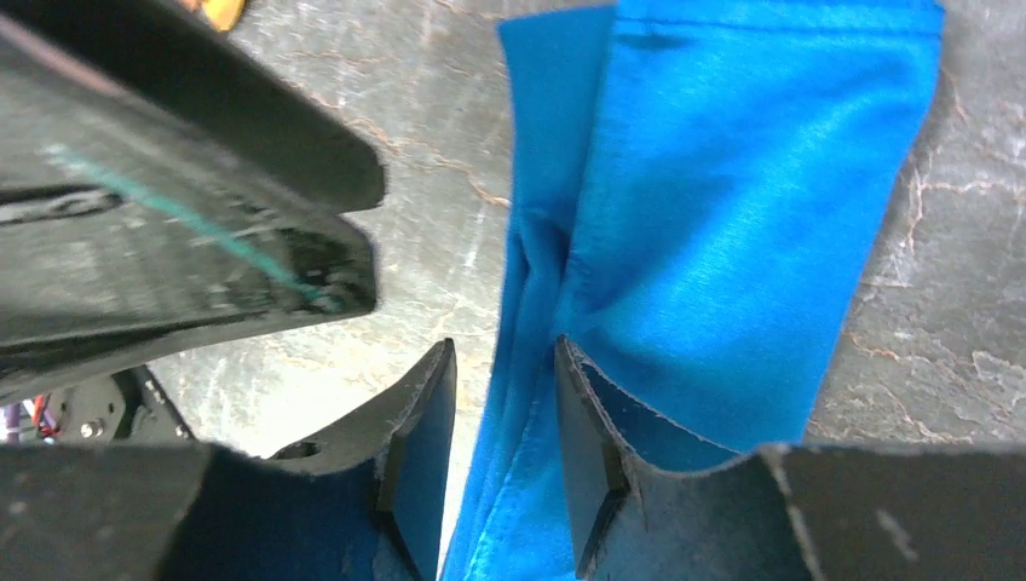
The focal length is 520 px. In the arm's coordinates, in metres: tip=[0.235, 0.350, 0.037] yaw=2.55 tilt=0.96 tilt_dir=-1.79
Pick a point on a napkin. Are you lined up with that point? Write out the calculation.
Napkin: at (726, 241)
Going straight down, the gripper lands at: (510, 349)
Gap right in the image ≈ 0.058 m
Gap up in the image ≈ 0.030 m
Image right, in the arm's axes = (cos(yaw), sin(yaw)) = (cos(2.55), sin(2.55)) = (-0.830, 0.558)
Image up, in the arm's axes = (-sin(yaw), cos(yaw)) = (-0.558, -0.830)
Move = gap right × image right + gap up × image up = 0.058 × (-0.830, 0.558) + 0.030 × (-0.558, -0.830) = (-0.065, 0.007) m
New position = tip + move = (0.235, 0.350) + (-0.065, 0.007) = (0.170, 0.357) m
Length of the move = √((-0.065)² + 0.007²) = 0.065 m
Lined up (within 0.02 m)? 0.065 ≥ 0.02, so no
